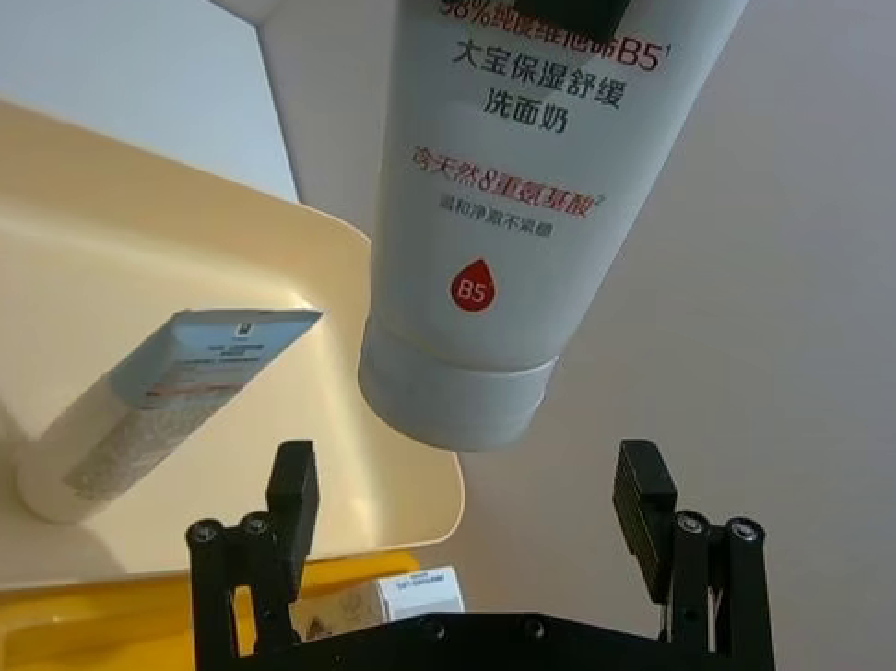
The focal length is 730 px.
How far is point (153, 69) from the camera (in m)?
0.60
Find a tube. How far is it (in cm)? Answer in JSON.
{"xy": [528, 139], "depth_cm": 13.4}
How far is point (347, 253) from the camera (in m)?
0.56
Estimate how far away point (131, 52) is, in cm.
59.4
